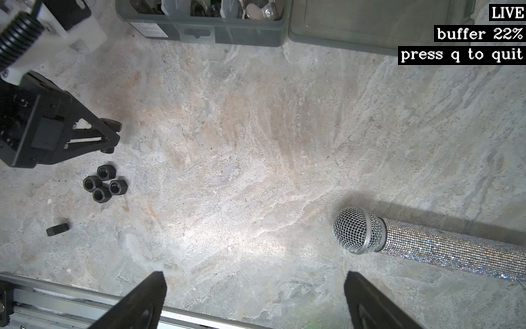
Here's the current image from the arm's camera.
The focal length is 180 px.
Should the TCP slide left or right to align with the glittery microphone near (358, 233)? Right
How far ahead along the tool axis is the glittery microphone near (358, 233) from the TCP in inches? About 3.5 inches
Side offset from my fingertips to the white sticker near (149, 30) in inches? Left 5.0 inches
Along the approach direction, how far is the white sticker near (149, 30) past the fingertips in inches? About 8.9 inches
